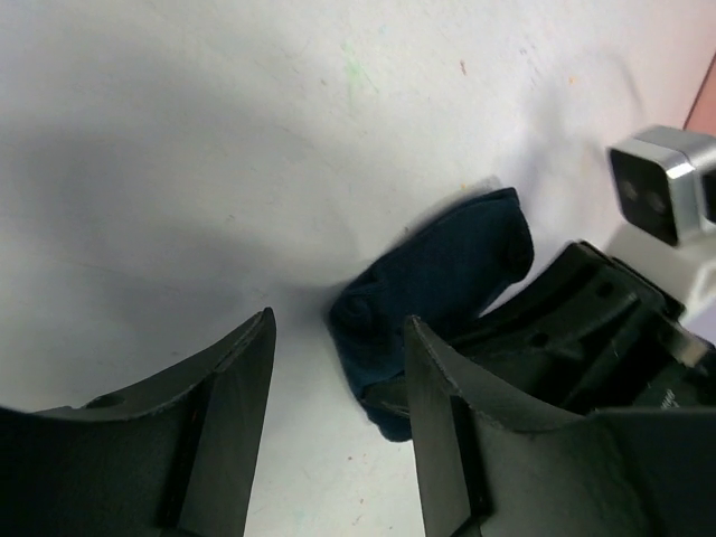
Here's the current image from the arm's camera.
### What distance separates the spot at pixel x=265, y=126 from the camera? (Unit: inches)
5 inches

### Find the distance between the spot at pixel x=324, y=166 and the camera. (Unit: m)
0.16 metres

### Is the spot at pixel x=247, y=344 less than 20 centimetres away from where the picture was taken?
yes

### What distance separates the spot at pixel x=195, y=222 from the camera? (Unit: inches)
5 inches

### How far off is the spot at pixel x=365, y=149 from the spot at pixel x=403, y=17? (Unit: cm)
5 centimetres

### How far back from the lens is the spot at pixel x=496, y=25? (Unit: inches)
8 inches

